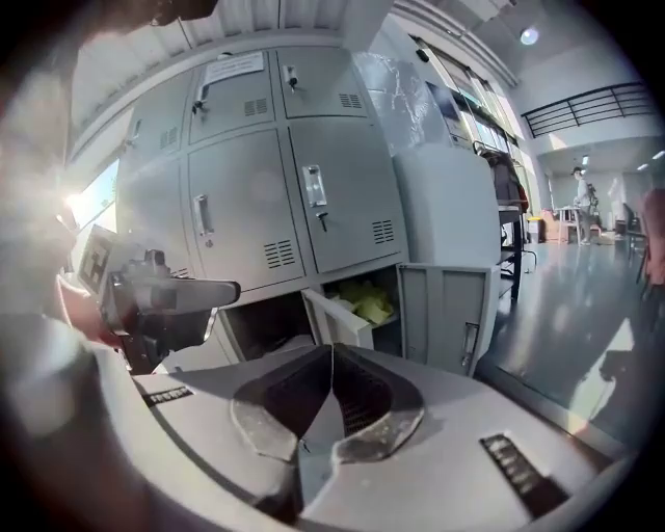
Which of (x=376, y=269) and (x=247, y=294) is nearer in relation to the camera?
(x=247, y=294)

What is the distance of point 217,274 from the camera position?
34.8 centimetres

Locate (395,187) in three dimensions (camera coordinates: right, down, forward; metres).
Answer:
(0.185, -0.237, 0.417)

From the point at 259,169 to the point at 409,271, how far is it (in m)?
0.507

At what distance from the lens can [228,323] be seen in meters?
0.371

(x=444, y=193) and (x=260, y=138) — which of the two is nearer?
(x=260, y=138)

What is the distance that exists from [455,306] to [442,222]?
24.9 cm

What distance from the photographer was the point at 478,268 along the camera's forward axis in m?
0.283

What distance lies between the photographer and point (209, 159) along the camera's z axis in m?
0.299

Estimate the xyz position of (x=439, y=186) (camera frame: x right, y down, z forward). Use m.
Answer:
(0.326, -0.250, 0.397)

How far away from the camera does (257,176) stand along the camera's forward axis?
336mm

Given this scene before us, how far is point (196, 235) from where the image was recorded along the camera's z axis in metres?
0.322

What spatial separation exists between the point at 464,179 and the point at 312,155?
0.530m

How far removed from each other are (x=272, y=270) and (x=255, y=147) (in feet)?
1.075

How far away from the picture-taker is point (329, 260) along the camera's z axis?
39.8 cm

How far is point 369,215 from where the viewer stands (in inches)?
16.03

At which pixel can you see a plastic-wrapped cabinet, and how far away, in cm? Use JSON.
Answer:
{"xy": [436, 136], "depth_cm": 37.1}

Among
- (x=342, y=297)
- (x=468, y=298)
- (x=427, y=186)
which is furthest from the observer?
(x=342, y=297)
